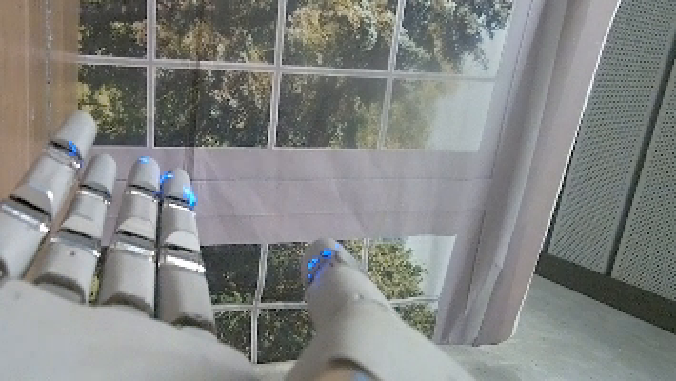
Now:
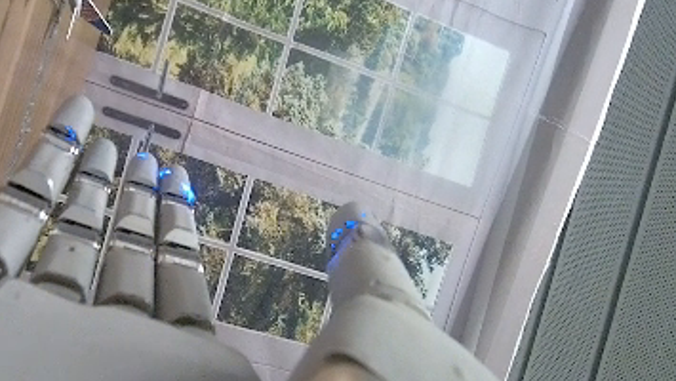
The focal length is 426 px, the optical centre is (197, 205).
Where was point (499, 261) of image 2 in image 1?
[566, 7]
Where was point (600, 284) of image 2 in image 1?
[662, 22]
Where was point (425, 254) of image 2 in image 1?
[484, 20]
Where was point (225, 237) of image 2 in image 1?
[269, 57]
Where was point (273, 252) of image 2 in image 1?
[321, 61]
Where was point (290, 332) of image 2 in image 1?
[351, 140]
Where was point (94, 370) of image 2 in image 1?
moved
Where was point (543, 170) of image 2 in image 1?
out of view
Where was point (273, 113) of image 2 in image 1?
out of view
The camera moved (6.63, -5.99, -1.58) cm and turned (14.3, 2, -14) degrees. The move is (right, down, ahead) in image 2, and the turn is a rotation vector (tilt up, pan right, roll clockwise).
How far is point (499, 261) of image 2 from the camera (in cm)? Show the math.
Match in image 1: (566, 7)
Lens distortion: small, but non-square pixels can throw off triangulation
Estimated depth: about 76.0 cm
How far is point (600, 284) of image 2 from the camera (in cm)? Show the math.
Match in image 1: (662, 22)
Lens distortion: small, but non-square pixels can throw off triangulation
Estimated depth: about 120.1 cm
